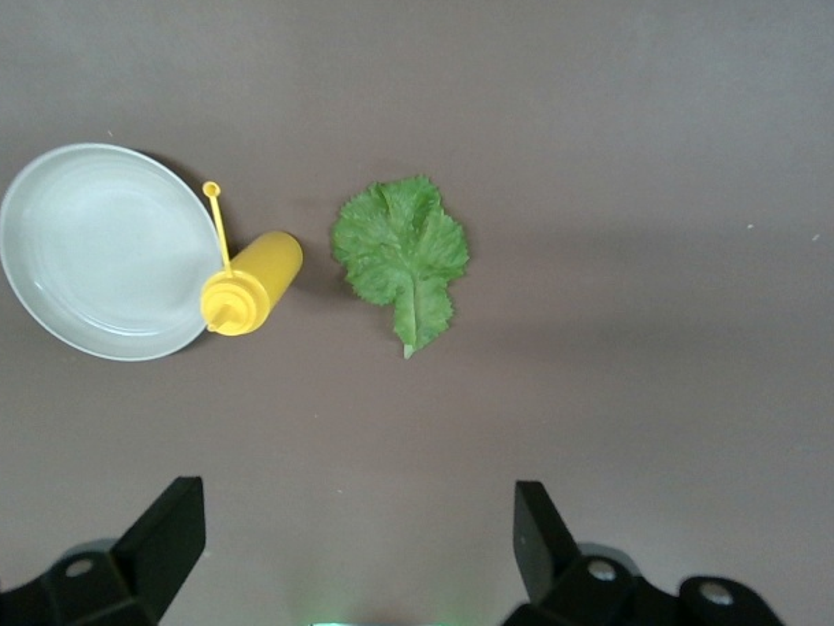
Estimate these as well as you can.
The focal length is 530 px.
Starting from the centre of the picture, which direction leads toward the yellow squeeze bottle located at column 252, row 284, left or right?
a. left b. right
a. left
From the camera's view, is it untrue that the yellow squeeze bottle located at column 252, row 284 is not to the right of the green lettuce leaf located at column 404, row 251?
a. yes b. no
b. no
